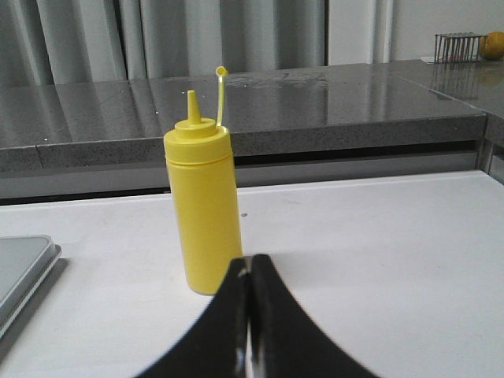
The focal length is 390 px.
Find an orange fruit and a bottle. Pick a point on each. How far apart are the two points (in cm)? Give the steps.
Orange fruit: at (491, 43), depth: about 97.6 cm
Bottle: at (200, 163), depth: about 33.5 cm
Difference in the image plane: about 72.4 cm
Depth difference = 97.6 - 33.5 = 64.1 cm
Distance = sqrt(difference in the image plane^2 + depth difference^2) = sqrt(72.4^2 + 64.1^2) = 96.7 cm
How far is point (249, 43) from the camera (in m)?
1.137
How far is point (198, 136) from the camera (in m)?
0.336
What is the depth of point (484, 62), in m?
0.980
